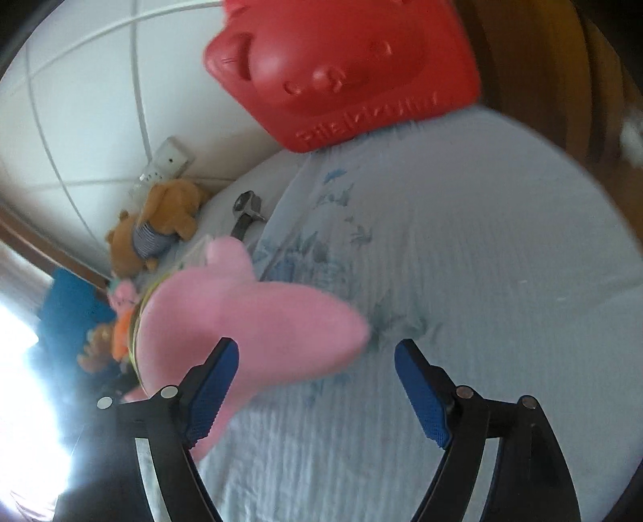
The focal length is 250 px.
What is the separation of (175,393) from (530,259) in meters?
0.214

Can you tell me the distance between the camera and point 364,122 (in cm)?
24.7

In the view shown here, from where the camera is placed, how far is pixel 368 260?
207 millimetres

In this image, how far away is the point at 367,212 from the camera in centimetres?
23.1

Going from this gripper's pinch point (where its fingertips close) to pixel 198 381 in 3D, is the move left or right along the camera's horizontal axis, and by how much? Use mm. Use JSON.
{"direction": "left", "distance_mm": 44}

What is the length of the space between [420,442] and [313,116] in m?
0.326

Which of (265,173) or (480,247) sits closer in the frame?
(480,247)

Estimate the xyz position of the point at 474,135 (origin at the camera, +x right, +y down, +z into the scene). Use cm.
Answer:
(16.6, -14.5, 19.1)

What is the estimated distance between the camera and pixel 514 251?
0.449ft

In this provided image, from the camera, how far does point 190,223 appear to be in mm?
461

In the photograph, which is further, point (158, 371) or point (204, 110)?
point (204, 110)

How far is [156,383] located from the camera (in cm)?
14.0

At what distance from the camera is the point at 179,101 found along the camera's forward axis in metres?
0.334

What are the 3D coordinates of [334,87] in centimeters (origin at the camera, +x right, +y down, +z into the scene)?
(1.7, -18.7, 19.7)

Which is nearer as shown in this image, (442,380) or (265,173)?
(442,380)

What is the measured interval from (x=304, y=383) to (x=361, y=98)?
0.281 m

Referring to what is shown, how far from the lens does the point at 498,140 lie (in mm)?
173

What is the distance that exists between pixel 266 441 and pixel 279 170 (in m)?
0.371

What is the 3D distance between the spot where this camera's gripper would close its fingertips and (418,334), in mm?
75

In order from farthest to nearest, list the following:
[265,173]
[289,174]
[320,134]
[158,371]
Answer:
[265,173], [289,174], [320,134], [158,371]

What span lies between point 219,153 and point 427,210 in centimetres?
44.8

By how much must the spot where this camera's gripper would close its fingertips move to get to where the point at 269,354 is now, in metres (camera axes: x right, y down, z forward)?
(-0.031, 0.014, 0.019)

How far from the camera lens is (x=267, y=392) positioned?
8.10 inches

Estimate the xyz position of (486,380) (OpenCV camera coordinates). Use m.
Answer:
(0.106, 0.067, 0.118)

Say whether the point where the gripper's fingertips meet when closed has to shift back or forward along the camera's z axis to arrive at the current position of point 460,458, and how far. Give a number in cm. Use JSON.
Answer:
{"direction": "back", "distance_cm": 8.7}

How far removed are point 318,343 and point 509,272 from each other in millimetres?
141

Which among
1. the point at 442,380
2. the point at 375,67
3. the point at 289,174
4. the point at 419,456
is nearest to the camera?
the point at 442,380
